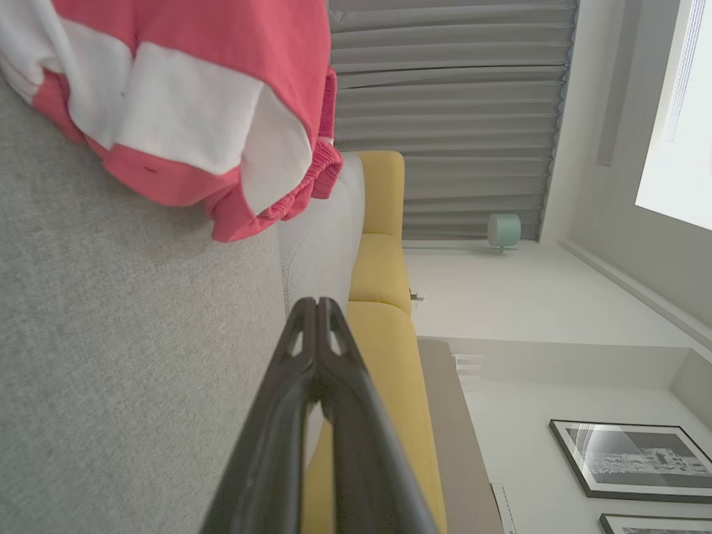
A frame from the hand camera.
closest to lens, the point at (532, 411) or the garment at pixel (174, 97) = the garment at pixel (174, 97)
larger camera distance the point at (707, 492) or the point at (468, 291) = the point at (468, 291)
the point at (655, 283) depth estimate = 2.39 meters
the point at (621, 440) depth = 1.67 meters
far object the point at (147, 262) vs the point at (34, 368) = the point at (147, 262)
